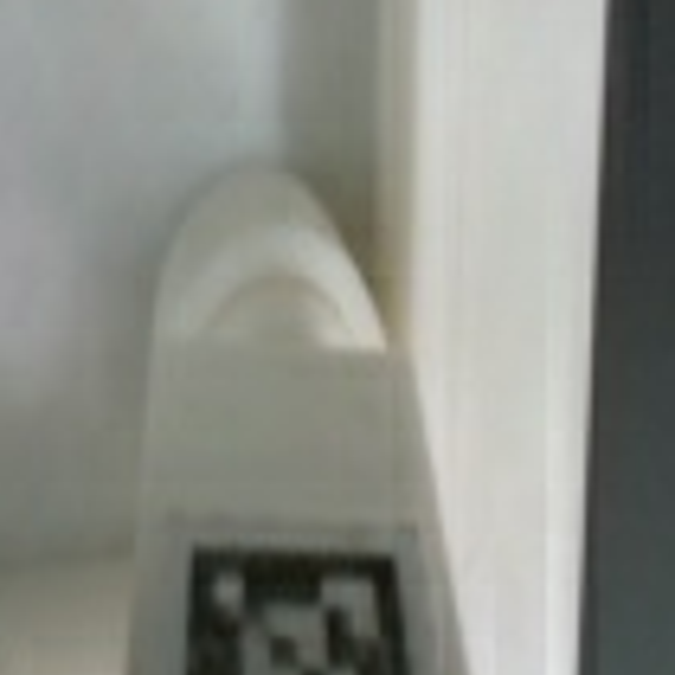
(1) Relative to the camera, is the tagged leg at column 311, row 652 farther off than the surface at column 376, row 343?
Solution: no
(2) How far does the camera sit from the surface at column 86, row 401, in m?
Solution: Close to 0.160m.
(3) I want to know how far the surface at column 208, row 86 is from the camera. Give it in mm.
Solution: I'd estimate 156mm.
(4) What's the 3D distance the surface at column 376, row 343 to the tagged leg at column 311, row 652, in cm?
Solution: It's about 4.8cm.
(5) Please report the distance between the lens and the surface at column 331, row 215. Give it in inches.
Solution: I'd say 6.4in.
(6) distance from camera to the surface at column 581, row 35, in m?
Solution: Maybe 0.140m.
